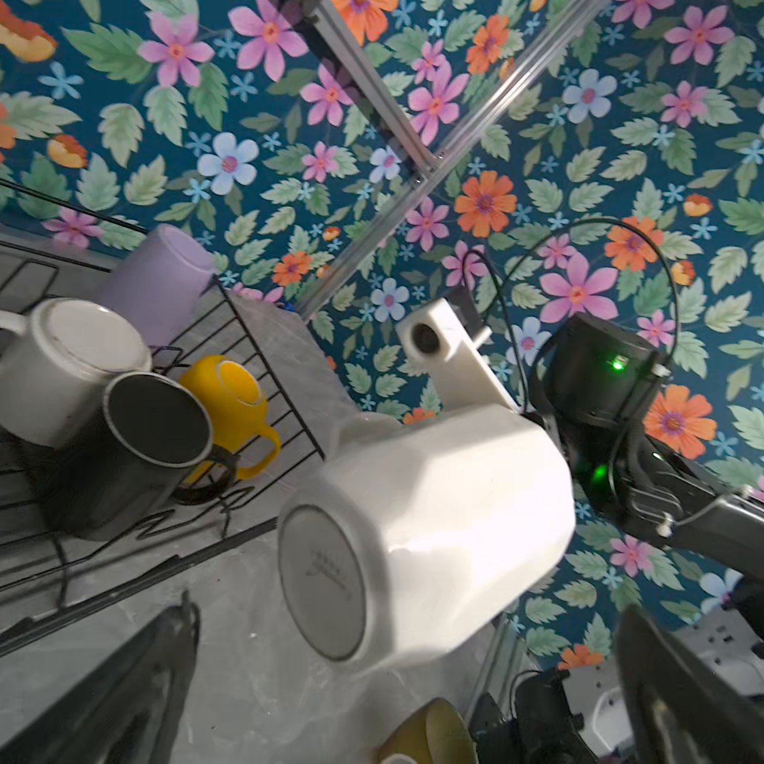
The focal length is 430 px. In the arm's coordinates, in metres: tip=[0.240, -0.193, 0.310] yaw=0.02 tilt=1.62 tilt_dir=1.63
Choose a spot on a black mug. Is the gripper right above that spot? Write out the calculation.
Black mug: at (137, 449)
Going straight down, the gripper lands: below the picture
Error right in the picture ~ -0.078 m
Error up in the picture ~ 0.177 m
Picture right, in the arm's axes = (cos(yaw), sin(yaw)) = (cos(0.02), sin(0.02)) = (1.000, 0.020)
Picture up, in the arm's axes = (-sin(yaw), cos(yaw)) = (-0.020, 1.000)
Move = error right * picture right + error up * picture up = -0.078 * (1.000, 0.020) + 0.177 * (-0.020, 1.000) = (-0.082, 0.175) m
Target = tip + move = (0.240, -0.193) + (-0.082, 0.175) = (0.158, -0.018) m
Length of the move = sqrt((-0.082)**2 + 0.175**2) = 0.193 m
Lined up (within 0.02 m)? 0.193 >= 0.02, so no
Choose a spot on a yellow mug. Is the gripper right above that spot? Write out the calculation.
Yellow mug: at (223, 396)
Going straight down, the gripper lands: below the picture
Error right in the picture ~ -0.059 m
Error up in the picture ~ 0.277 m
Picture right, in the arm's axes = (cos(yaw), sin(yaw)) = (cos(0.02), sin(0.02)) = (1.000, 0.020)
Picture up, in the arm's axes = (-sin(yaw), cos(yaw)) = (-0.020, 1.000)
Move = error right * picture right + error up * picture up = -0.059 * (1.000, 0.020) + 0.277 * (-0.020, 1.000) = (-0.065, 0.276) m
Target = tip + move = (0.240, -0.193) + (-0.065, 0.276) = (0.175, 0.083) m
Length of the move = sqrt((-0.065)**2 + 0.276**2) = 0.284 m
Lined up (within 0.02 m)? 0.284 >= 0.02, so no
